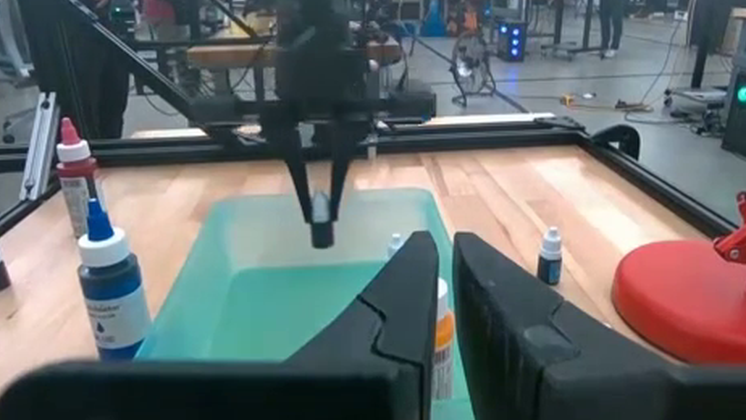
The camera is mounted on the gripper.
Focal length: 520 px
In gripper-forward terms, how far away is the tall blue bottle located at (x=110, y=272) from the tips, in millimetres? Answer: 149
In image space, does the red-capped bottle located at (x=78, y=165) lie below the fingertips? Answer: no
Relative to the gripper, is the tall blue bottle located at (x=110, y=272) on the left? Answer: yes
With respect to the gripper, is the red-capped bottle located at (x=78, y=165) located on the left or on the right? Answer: left
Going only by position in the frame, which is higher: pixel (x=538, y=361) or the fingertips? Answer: the fingertips
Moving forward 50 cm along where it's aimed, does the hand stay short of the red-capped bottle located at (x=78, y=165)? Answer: no
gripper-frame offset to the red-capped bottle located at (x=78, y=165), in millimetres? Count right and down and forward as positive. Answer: (-238, 63, 259)
